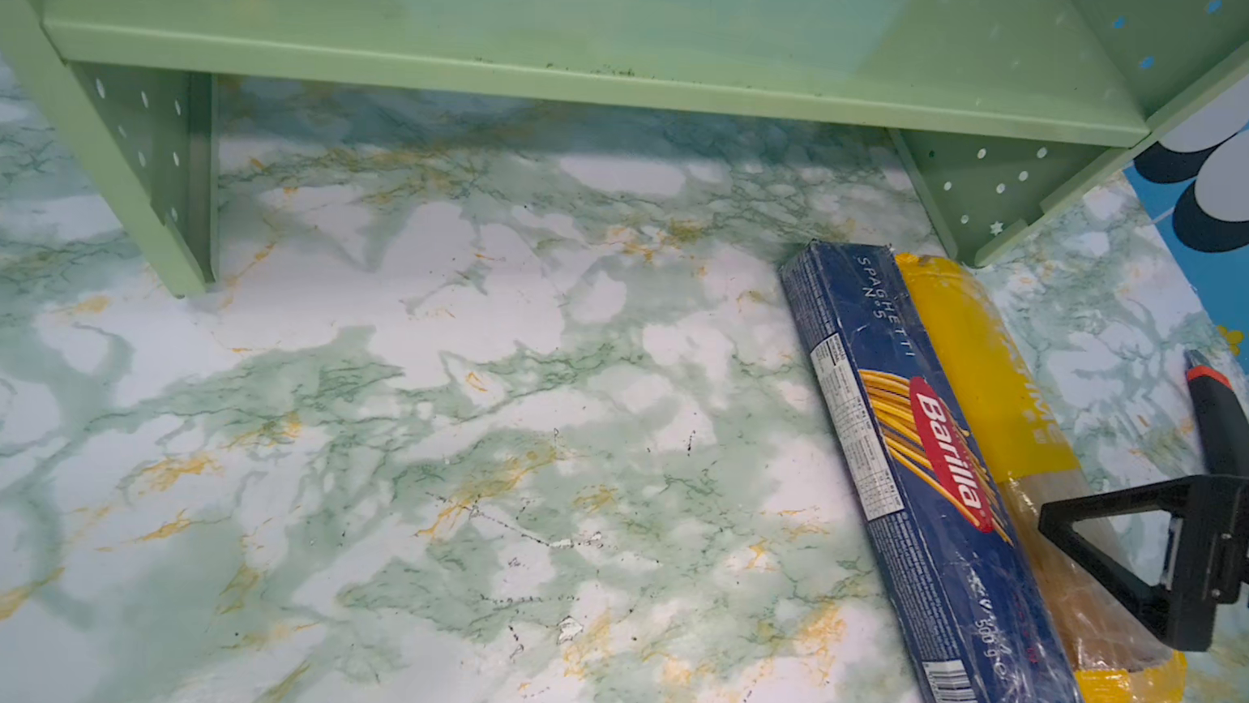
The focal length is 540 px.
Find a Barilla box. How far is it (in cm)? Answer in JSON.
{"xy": [1001, 694], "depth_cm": 24.6}
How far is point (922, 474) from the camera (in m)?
0.280
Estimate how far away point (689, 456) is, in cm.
29.3
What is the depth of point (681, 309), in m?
0.327
